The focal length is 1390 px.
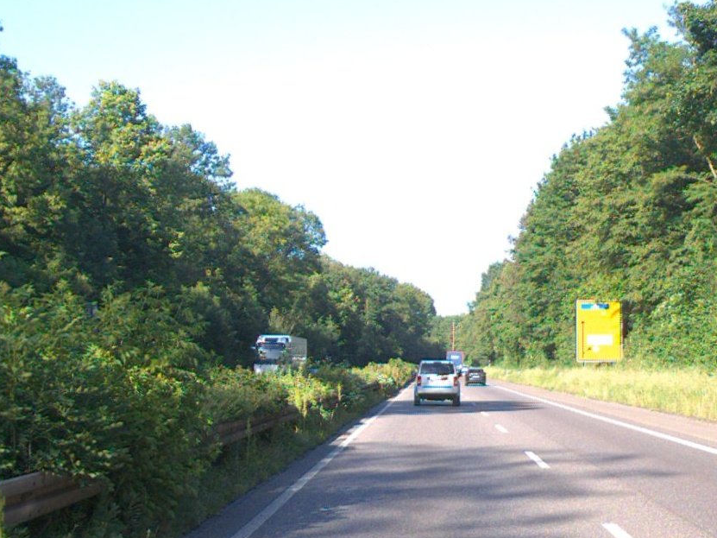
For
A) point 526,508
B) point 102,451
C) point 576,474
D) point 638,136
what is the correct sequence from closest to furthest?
point 102,451 → point 526,508 → point 576,474 → point 638,136

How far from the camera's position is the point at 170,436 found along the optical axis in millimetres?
12549

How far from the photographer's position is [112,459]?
409 inches

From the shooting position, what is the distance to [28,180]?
81.3m

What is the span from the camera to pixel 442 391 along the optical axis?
53847mm

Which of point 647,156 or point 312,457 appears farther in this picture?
point 647,156

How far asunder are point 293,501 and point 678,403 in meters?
34.0

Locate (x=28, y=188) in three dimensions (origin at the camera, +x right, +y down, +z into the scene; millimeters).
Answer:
(-18610, -4289, 81369)

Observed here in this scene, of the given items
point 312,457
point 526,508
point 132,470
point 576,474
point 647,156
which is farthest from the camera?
point 647,156

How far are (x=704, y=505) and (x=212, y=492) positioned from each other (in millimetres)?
5494

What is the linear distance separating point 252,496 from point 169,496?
3823mm

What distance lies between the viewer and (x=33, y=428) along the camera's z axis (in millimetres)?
10108

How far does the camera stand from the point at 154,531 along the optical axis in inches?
473

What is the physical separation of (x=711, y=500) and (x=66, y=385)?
868 cm

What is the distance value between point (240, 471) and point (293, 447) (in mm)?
6079

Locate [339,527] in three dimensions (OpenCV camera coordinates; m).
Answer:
(-0.18, 2.36, 13.37)

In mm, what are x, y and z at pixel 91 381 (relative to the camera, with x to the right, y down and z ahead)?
(-2147, 864, 11408)

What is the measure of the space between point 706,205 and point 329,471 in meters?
55.0

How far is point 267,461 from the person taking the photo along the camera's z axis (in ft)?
67.6

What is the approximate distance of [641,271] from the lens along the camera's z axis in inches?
3075

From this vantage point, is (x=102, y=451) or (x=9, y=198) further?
(x=9, y=198)

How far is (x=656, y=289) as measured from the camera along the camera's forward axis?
77.2m
